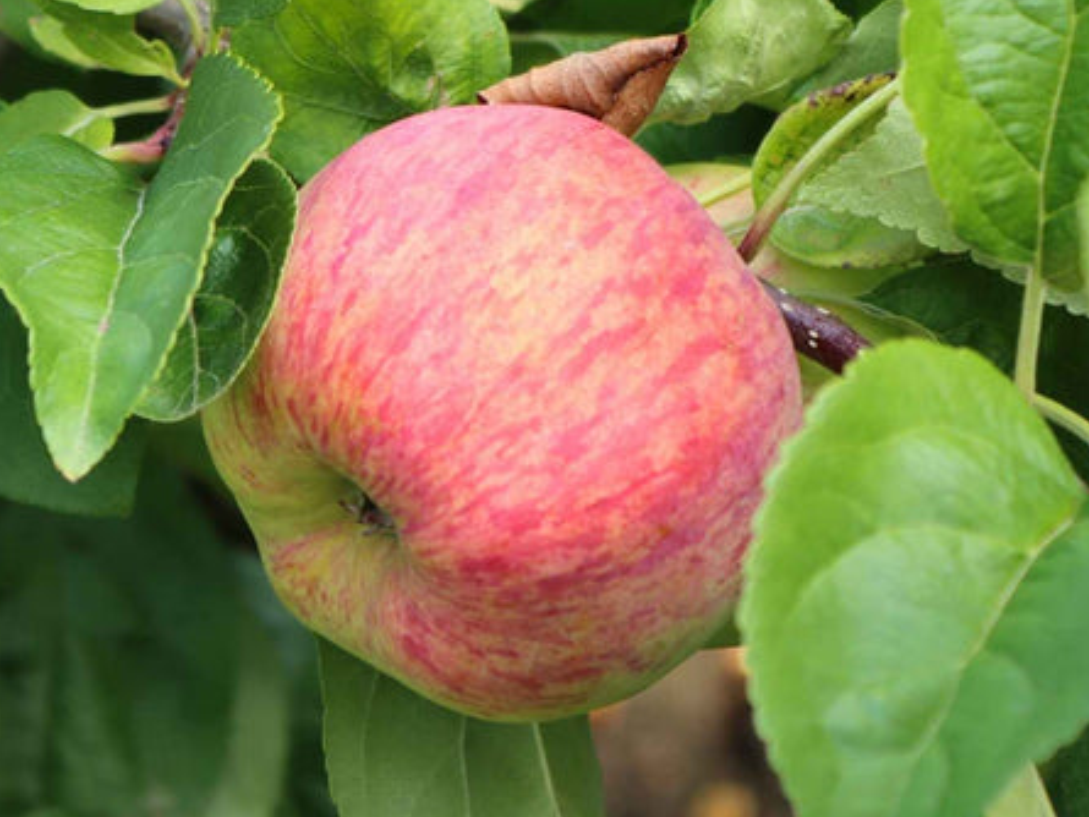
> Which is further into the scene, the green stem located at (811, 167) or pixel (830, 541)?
green stem located at (811, 167)
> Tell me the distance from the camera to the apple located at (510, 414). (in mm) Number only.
336
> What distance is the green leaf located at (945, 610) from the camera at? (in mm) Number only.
307
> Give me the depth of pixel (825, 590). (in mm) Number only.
304
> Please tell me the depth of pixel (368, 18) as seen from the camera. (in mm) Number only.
365
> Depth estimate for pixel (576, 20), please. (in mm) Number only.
437
